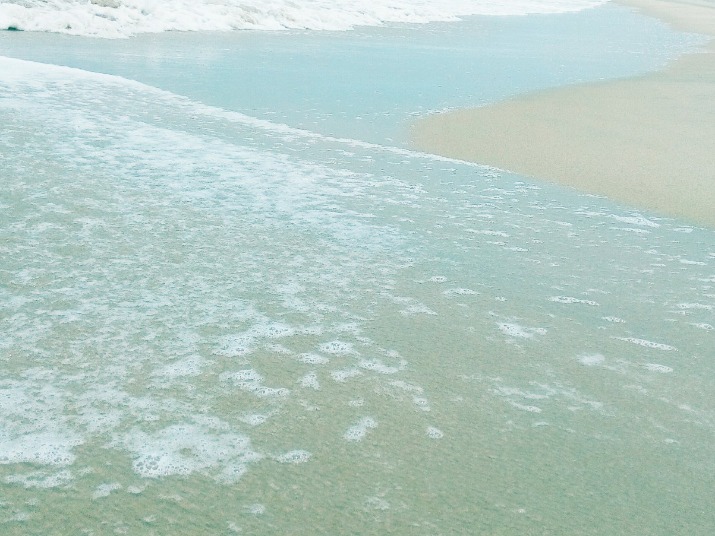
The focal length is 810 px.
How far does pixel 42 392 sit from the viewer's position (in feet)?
6.41

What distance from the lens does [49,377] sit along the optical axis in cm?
202

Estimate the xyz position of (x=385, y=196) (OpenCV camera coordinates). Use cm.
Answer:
(13, -33, 365)

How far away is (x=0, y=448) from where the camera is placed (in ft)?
5.76

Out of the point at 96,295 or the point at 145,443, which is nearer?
the point at 145,443

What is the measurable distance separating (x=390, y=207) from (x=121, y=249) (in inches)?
47.3

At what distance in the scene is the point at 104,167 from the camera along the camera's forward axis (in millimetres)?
3641

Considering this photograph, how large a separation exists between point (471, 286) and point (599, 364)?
0.58m

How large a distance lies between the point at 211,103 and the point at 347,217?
7.28 ft

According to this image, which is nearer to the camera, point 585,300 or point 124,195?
point 585,300

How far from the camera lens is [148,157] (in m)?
3.88

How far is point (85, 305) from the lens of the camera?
7.83 ft

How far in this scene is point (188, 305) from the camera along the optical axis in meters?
2.45

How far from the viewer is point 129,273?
2621mm

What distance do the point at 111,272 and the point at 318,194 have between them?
3.92 ft

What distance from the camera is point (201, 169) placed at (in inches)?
149

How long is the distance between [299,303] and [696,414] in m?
1.18

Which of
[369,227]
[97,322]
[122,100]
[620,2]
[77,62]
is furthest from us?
[620,2]

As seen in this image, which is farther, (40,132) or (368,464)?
(40,132)

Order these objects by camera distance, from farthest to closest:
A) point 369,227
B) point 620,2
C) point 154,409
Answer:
point 620,2 > point 369,227 > point 154,409

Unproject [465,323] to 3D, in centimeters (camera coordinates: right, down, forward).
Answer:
(33, 17, 251)

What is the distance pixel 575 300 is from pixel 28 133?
281 cm

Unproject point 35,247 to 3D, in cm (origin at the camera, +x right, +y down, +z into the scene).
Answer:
(-109, -7, 275)
